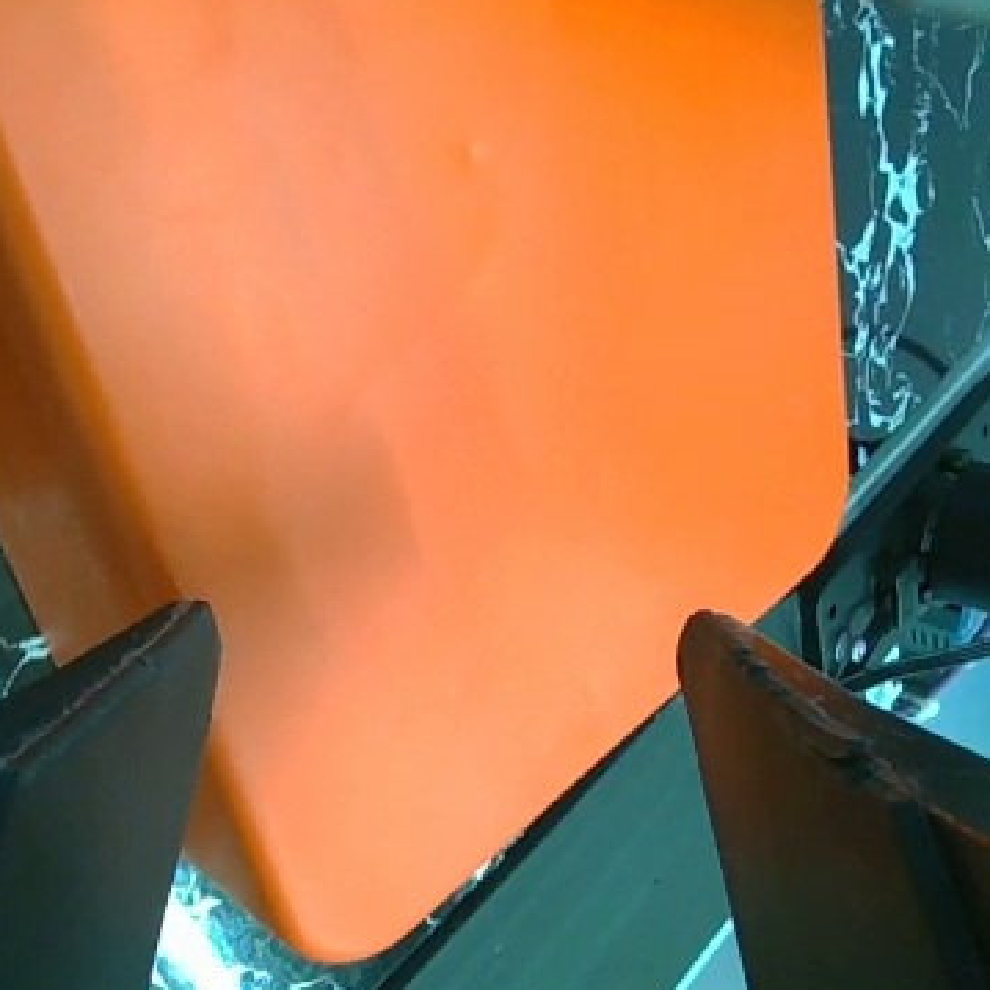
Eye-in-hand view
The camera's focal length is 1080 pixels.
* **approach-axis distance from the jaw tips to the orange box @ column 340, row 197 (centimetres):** 4.9
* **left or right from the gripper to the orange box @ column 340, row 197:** left
